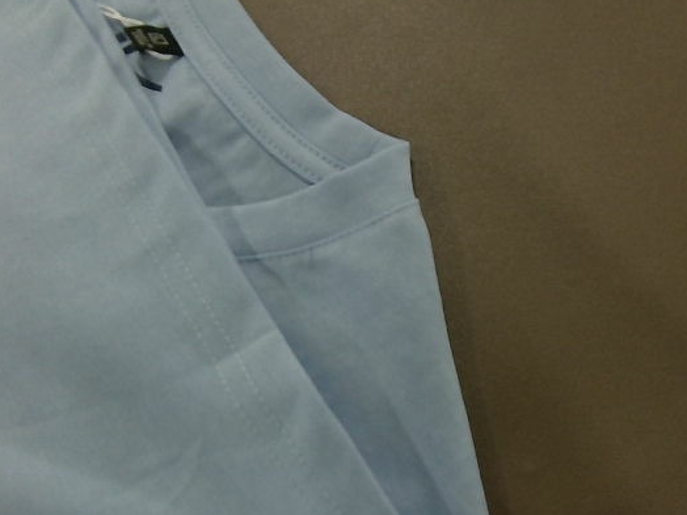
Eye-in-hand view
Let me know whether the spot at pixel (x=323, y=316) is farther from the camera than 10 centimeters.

Yes.

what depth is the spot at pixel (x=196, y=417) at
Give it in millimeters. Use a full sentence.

Relative to the camera, the spot at pixel (x=196, y=417) sits at a depth of 169 millimeters.

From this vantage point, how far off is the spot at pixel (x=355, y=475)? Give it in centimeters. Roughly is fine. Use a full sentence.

The spot at pixel (x=355, y=475) appears at a camera distance of 16 centimeters.

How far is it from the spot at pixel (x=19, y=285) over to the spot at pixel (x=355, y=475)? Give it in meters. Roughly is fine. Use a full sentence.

The distance from the spot at pixel (x=19, y=285) to the spot at pixel (x=355, y=475) is 0.12 meters.

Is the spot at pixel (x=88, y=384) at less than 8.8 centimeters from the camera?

No.

